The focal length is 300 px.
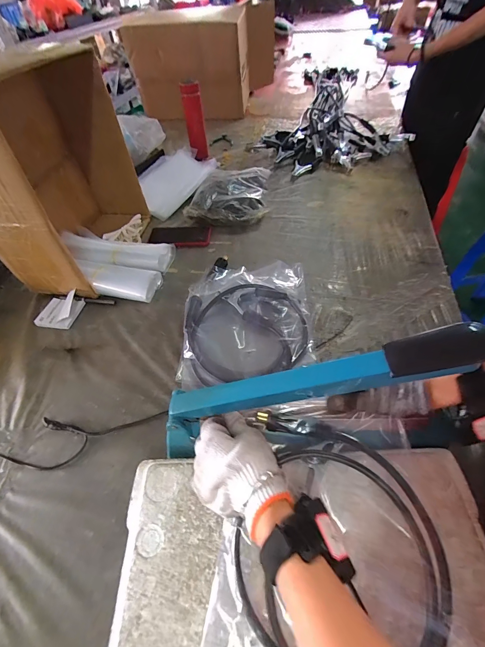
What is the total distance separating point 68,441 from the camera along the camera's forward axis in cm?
48.5

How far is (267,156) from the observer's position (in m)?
1.15

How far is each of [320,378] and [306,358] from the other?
227 millimetres

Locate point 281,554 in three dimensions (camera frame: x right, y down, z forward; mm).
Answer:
(31, 186, 243)

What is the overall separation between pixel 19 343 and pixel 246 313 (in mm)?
473

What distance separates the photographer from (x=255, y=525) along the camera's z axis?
277 millimetres

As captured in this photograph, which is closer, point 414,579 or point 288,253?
point 414,579

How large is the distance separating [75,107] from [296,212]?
58.9 cm

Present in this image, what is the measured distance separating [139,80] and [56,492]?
1713 mm

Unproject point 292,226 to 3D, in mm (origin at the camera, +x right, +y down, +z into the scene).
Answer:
(137, -268, 834)

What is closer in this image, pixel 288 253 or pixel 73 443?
pixel 73 443

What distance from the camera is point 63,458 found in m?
0.47

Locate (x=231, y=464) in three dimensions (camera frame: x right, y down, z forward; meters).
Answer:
(-0.011, 0.143, 0.306)

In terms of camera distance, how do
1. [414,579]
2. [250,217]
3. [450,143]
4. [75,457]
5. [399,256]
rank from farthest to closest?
1. [450,143]
2. [250,217]
3. [399,256]
4. [75,457]
5. [414,579]

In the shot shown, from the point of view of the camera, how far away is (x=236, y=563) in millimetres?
311

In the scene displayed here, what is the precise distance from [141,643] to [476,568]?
0.34m

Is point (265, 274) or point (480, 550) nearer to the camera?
point (480, 550)

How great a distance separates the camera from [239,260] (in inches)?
29.78

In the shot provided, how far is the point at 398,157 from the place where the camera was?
41.44 inches

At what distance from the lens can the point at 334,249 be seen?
763mm

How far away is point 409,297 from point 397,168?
63.0 centimetres

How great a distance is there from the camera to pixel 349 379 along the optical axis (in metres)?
0.31

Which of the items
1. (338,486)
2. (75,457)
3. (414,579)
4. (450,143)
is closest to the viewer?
(414,579)
